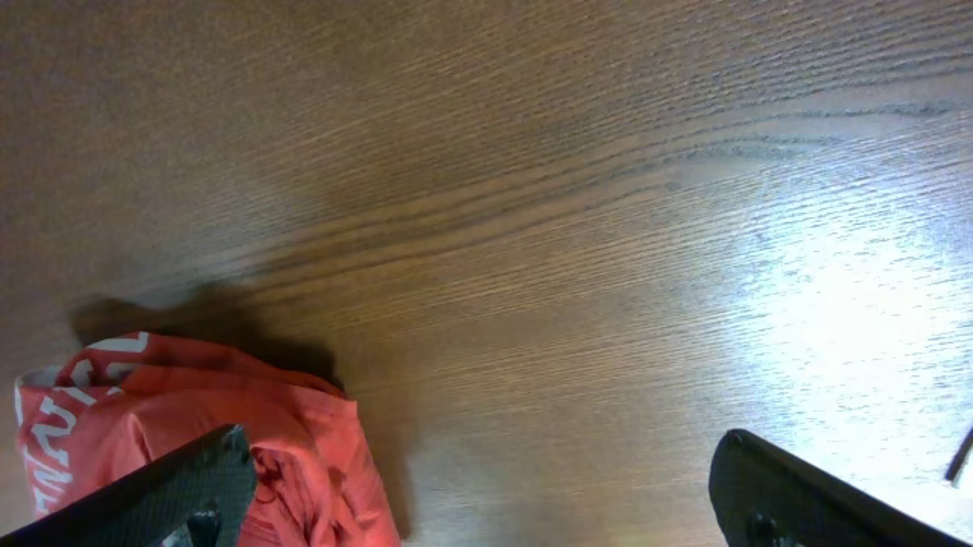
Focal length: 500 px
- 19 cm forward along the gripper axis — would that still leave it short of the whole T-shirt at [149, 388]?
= no
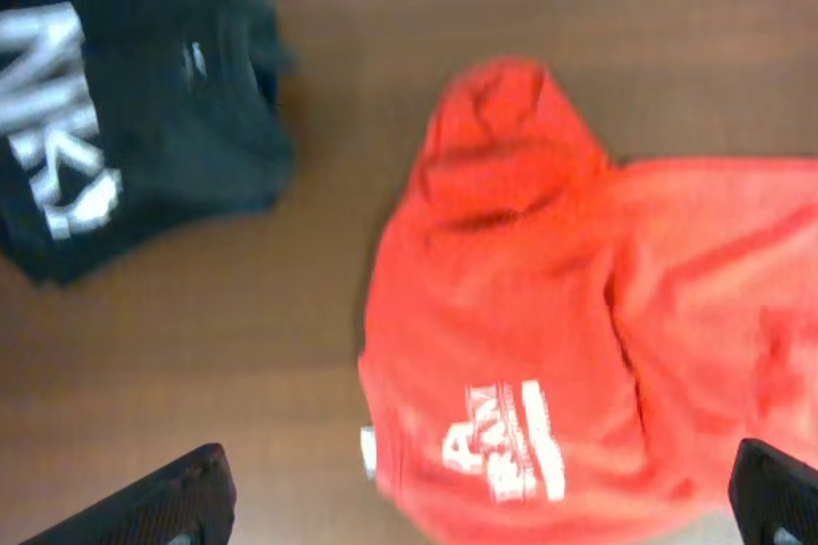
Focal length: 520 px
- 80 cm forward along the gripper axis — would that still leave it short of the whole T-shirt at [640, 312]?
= no
